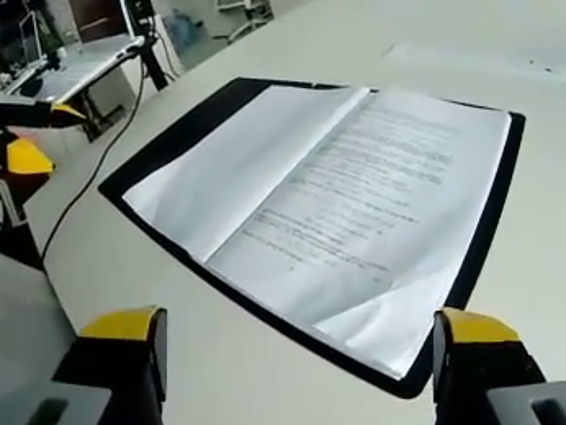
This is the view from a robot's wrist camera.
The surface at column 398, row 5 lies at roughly 27.1 inches from the camera.
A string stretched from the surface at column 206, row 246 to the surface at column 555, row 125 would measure 15.2 inches.
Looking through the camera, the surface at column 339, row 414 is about 7.3 inches away.
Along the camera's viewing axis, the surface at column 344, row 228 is 10.8 inches out.
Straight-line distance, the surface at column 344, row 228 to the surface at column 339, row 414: 5.7 inches.
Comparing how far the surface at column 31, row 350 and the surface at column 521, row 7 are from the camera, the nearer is the surface at column 31, row 350.
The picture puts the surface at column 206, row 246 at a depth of 12.2 inches.
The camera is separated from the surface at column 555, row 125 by 11.1 inches.
